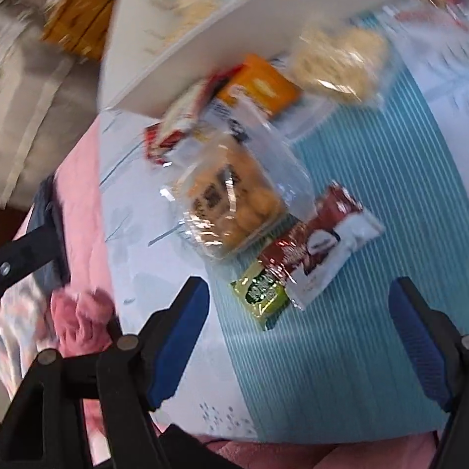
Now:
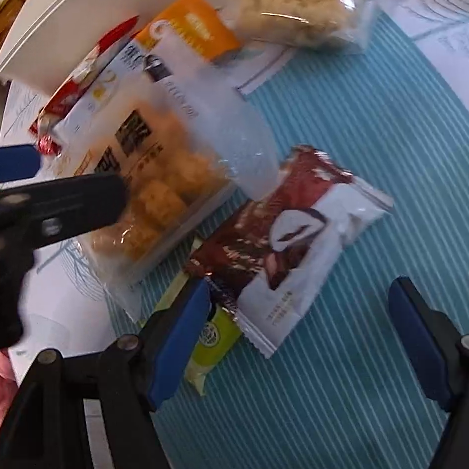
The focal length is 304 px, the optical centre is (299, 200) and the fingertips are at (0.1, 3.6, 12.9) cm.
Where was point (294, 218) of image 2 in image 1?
[321, 235]
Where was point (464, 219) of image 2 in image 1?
[435, 245]
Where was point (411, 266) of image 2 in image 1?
[394, 270]
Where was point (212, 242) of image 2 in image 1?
[276, 243]
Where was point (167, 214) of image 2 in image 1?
[250, 226]
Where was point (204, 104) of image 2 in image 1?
[270, 163]
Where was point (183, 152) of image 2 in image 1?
[259, 192]
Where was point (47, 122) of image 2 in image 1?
[160, 153]
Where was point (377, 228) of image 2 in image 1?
[376, 242]
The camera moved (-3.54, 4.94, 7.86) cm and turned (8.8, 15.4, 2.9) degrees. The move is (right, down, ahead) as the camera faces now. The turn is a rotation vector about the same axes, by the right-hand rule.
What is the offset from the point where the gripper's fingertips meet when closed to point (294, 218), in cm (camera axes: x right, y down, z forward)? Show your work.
Match in image 1: (321, 235)
Lens distortion: small
Corrected for the turn = (321, 235) rotated by (-8.8, -15.4, -2.9) degrees = (241, 286)
Shift in y = 286 - 218 = 68 px
Pixels from centre = 286 - 200 = 86 px
Depth = (focal length * move down - pixels from centre * move ahead) / shift = (304 * 4.94 - 86 * 7.86) / 68 = (1501.76 - 675.96) / 68 = 825.8 / 68 = 12.1 cm
Right of the camera = (x - centre x) * depth / focal length = (294 - 299) * 12.1 / 304 = -0.2 cm
Down from the camera = (y - centre y) * depth / focal length = (218 - 200) * 12.1 / 304 = 0.7 cm
From the fingertips = (right, down, depth) - fingertips = (-0.2, 0.7, 12.1) - (0.1, 3.6, 12.9) = (-0.3, -2.9, -0.8) cm
Between the fingers? no
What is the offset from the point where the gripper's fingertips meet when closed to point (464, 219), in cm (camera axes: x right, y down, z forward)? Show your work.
Match in image 1: (435, 245)
Lens distortion: noticeable, but triangulation still works here
Corrected for the turn = (435, 245) rotated by (-8.8, -15.4, -2.9) degrees = (351, 284)
Shift in x = 351 - 464 = -113 px
Pixels from centre = 351 - 299 = 52 px
Depth = (focal length * move right - pixels from centre * move ahead) / shift = (304 * (-3.54) - 52 * 7.86) / (-113) = (-1076.16 - 408.72) / (-113) = -1484.88 / (-113) = 13.1 cm
Right of the camera: about 7.9 cm
Down from the camera: about 0.9 cm
From the fingertips = (right, down, depth) - fingertips = (7.9, 0.9, 13.1) - (0.1, 3.6, 12.9) = (7.8, -2.7, 0.2) cm
Between the fingers? no
